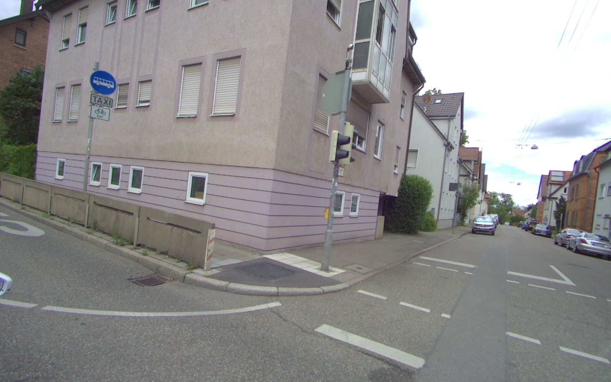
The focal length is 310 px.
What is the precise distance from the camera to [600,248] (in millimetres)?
17593

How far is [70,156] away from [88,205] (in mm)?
6207

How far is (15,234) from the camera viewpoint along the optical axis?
6557mm

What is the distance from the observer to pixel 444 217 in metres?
26.9

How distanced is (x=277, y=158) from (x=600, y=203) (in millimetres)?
36626

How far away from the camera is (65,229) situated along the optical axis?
7308 millimetres

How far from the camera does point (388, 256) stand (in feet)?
31.0

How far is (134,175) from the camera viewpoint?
32.1 feet

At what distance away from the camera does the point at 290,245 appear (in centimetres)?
764

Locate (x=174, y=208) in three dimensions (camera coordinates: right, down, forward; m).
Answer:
(-3.62, 0.24, 8.60)

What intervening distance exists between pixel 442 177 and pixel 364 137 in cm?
1543

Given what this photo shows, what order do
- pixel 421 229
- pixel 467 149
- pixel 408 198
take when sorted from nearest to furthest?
1. pixel 408 198
2. pixel 421 229
3. pixel 467 149

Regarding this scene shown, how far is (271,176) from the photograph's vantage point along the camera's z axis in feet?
22.5

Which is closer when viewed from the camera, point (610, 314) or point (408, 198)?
point (610, 314)

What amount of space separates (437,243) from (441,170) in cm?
1043

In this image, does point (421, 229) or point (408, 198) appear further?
point (421, 229)

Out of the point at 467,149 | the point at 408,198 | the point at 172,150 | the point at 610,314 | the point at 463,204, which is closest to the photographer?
the point at 610,314

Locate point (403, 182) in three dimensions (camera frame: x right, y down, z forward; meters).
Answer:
(5.48, -0.94, 17.74)

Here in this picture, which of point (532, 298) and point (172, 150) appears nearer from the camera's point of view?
point (532, 298)

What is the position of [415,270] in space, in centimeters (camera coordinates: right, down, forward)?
(279, 174, 806)

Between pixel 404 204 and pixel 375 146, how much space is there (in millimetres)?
6924

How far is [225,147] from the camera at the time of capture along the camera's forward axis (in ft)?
25.0

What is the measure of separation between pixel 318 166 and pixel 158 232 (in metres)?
4.20
